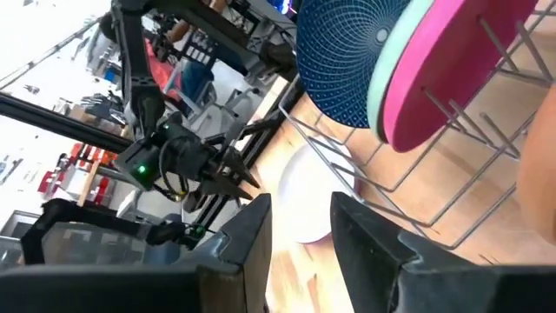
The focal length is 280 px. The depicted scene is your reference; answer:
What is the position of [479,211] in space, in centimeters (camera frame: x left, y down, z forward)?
(-22.3, 6.2, 31.1)

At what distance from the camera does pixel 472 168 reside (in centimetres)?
33.3

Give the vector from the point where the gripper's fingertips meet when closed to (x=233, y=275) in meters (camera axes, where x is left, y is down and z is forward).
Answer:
(0.018, 0.002, -0.060)

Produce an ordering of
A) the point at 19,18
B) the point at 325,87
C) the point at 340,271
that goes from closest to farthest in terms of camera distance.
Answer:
the point at 325,87
the point at 340,271
the point at 19,18

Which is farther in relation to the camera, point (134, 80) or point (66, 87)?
point (66, 87)

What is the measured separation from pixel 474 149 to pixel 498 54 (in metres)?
0.11

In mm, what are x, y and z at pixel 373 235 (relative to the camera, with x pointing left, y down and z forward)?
(-24, 20, 71)

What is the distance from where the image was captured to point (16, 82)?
3503mm

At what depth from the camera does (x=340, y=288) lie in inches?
16.57

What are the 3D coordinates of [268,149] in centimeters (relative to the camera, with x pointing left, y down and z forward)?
(2.7, -1.7, 76.0)

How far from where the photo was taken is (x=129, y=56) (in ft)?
1.57

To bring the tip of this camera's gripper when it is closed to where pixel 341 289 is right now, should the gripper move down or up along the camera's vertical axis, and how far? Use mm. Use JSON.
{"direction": "down", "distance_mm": 178}

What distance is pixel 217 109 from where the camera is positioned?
273.3 cm

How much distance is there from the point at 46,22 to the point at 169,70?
275.8 centimetres

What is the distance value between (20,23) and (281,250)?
4804mm

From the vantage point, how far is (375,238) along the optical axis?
0.07m

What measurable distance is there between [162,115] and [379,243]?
49.2 cm

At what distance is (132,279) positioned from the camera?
3.4cm

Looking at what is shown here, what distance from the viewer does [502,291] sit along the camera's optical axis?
36 mm

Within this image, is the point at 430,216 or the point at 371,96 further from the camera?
the point at 430,216

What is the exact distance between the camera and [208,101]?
2.60 m

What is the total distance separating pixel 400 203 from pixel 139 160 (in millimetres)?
407

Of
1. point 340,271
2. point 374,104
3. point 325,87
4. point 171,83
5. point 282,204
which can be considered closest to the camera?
point 374,104

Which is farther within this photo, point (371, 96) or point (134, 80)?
point (134, 80)

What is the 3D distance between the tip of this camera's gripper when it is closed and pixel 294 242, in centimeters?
45.6

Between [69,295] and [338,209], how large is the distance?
7.7 centimetres

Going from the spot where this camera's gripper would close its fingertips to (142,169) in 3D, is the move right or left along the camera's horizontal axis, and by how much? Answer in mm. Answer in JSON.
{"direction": "left", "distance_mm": 231}
